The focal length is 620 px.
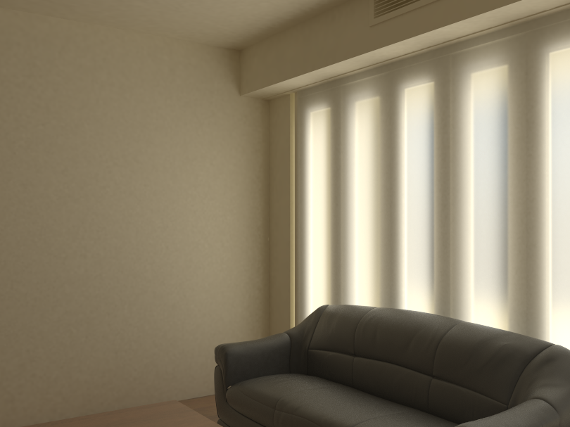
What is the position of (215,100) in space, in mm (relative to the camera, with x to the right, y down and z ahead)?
(-596, -971, 5425)

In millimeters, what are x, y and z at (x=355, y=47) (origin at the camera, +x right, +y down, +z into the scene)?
(475, -1125, 4229)

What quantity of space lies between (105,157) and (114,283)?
0.99 metres

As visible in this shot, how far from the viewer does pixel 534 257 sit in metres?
3.37

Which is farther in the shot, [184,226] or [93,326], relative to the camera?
[184,226]

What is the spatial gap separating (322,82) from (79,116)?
1885 mm

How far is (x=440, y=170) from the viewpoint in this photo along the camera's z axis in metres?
3.94

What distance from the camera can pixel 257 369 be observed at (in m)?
4.28

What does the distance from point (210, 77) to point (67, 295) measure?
2148 millimetres

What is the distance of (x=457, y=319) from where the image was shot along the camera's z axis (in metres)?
3.55

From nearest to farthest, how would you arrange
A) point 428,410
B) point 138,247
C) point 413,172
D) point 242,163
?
point 428,410
point 413,172
point 138,247
point 242,163

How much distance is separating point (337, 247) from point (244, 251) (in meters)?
1.06

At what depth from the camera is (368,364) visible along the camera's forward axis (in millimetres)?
3844

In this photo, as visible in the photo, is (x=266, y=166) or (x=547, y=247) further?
(x=266, y=166)

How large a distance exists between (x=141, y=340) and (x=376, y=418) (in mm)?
2468

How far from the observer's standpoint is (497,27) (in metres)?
3.54

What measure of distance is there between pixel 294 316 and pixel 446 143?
223cm

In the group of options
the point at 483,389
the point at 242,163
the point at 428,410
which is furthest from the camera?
the point at 242,163

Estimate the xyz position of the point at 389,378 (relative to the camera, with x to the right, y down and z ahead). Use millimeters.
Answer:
(620, 982, 3671)

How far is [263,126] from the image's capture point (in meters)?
5.69

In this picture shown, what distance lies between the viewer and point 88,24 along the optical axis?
484 centimetres

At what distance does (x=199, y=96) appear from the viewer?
534cm

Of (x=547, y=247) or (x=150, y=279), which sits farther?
(x=150, y=279)
